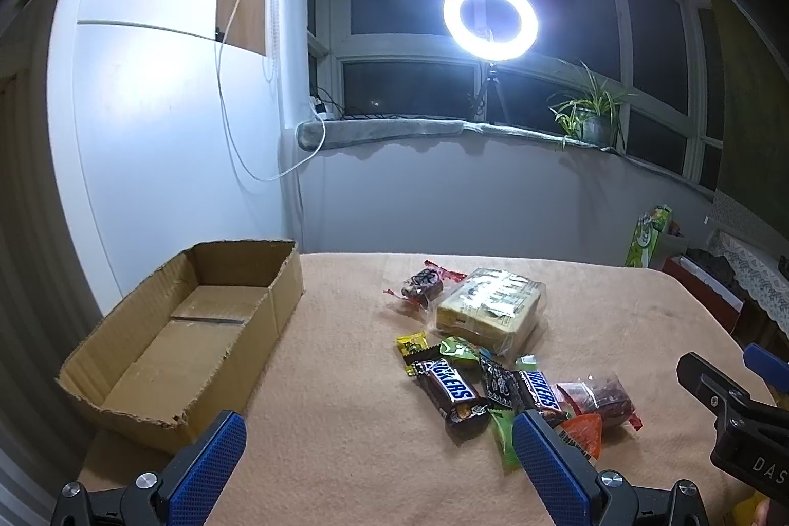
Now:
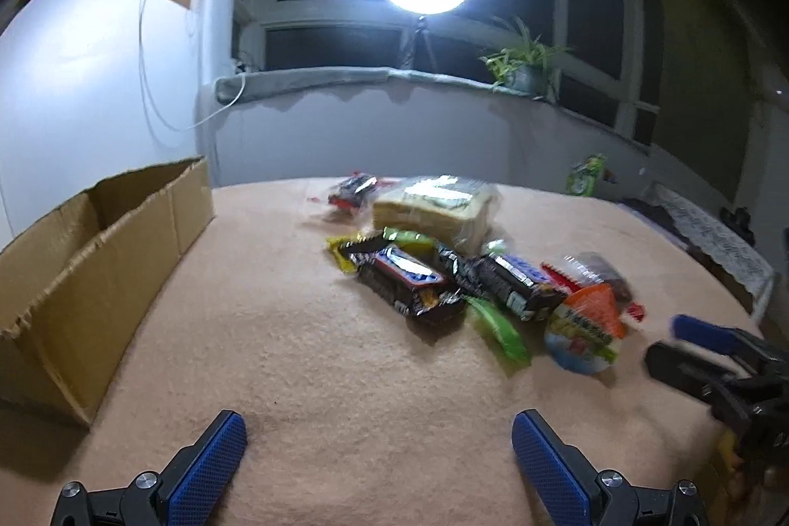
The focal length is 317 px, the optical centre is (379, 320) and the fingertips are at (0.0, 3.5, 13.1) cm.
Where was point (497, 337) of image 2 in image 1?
[503, 448]
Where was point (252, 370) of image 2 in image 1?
[337, 450]
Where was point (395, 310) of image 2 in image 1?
[439, 414]
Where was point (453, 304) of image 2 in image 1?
[480, 416]
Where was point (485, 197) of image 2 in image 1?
[531, 302]
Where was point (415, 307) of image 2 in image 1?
[452, 418]
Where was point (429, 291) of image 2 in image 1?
[464, 405]
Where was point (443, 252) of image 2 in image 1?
[484, 366]
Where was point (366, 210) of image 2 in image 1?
[431, 308]
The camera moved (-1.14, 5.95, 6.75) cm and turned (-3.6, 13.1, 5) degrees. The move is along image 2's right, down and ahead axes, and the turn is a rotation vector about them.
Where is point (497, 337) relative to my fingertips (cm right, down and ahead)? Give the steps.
In image 1: (503, 448)
Lens distortion: too large to triangulate
Depth ≈ 14.3 cm
Right of the camera ≈ 5.6 cm
Down from the camera ≈ 0.8 cm
From the fingertips = (right, down, depth) - fingertips = (5.6, 0.8, 14.3) - (0.0, 3.5, 13.1) = (5.6, -2.7, 1.2) cm
Is that point where the fingertips would close? no
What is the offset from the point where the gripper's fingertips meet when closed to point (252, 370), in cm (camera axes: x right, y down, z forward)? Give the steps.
In image 1: (337, 450)
Lens distortion: too large to triangulate
Depth ≈ 13.4 cm
Right of the camera ≈ -5.7 cm
Down from the camera ≈ 2.2 cm
From the fingertips = (right, down, depth) - fingertips = (-5.7, 2.2, 13.4) - (0.0, 3.5, 13.1) = (-5.7, -1.3, 0.3) cm
Is that point where the fingertips would close? no
